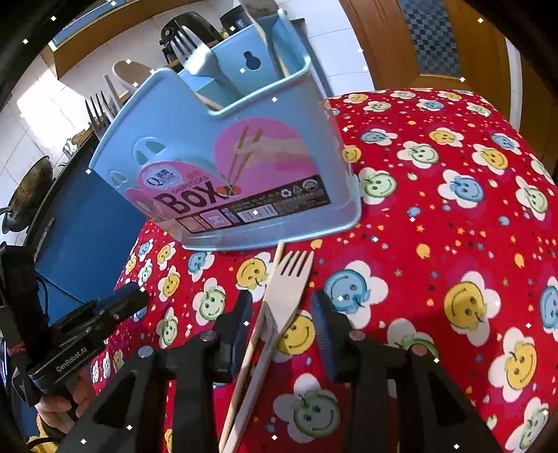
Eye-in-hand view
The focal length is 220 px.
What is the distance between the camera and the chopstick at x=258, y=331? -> 12.8 centimetres
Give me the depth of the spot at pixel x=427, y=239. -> 11.1 centimetres
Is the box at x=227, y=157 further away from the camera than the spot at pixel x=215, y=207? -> no
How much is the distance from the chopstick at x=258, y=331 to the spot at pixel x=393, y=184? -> 14.5 centimetres
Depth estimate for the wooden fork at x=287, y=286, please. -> 13.5 centimetres
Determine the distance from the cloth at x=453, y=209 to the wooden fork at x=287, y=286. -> 12.7 centimetres
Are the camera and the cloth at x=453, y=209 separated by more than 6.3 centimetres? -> yes
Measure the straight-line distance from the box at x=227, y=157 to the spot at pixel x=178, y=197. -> 5.4 centimetres
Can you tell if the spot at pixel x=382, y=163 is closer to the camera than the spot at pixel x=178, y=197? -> no
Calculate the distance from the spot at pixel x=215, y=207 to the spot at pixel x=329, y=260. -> 8.5 centimetres
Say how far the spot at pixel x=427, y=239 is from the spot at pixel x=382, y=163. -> 8.4 centimetres
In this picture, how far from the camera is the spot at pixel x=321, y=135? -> 9.4 centimetres
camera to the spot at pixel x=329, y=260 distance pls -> 13.8 centimetres
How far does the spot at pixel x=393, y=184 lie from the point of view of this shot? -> 14.5 centimetres
